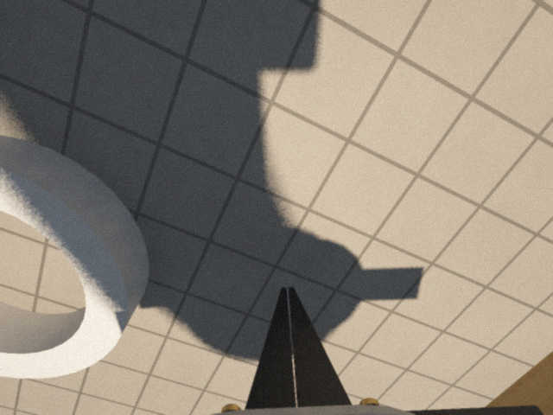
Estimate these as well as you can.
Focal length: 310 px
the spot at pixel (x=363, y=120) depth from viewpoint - 11.9 centimeters
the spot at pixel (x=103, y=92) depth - 11.3 centimeters
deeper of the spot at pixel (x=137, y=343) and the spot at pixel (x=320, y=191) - the spot at pixel (x=137, y=343)
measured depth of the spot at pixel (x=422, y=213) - 13.6 centimeters
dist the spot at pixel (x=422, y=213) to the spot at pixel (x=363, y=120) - 5.0 centimeters
